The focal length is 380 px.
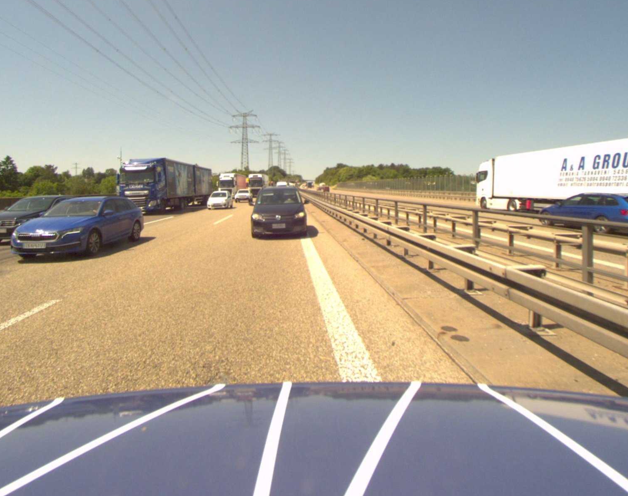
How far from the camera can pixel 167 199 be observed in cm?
2586

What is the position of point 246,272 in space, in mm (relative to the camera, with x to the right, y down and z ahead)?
(-1405, 464, 7730)

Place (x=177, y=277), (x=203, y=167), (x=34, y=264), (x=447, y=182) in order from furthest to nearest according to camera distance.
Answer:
1. (x=447, y=182)
2. (x=203, y=167)
3. (x=34, y=264)
4. (x=177, y=277)

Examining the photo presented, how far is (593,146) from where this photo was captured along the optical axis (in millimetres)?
19632

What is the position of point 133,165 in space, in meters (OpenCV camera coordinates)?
(-12.02, -5.41, 23.76)

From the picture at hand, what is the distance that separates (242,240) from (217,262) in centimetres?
368

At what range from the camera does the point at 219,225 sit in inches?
682

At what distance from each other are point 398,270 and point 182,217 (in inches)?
733

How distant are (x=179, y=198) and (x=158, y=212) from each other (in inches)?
88.8

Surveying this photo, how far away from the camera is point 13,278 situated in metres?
7.51

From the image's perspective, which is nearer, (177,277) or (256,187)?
(177,277)

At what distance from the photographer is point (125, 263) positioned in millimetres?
8752

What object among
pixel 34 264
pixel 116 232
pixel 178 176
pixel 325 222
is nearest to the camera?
pixel 34 264

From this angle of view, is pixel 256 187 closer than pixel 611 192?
No

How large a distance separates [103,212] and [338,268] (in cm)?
661

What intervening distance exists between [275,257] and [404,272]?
131 inches

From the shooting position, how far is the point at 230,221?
19.4 meters

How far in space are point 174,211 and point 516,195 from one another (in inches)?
963

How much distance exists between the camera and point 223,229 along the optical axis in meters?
15.7

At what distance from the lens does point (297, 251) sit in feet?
32.7

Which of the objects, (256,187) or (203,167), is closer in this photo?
(203,167)

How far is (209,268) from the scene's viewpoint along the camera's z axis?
8.18 metres

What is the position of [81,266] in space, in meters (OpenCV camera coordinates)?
(-5.43, 0.42, 8.59)
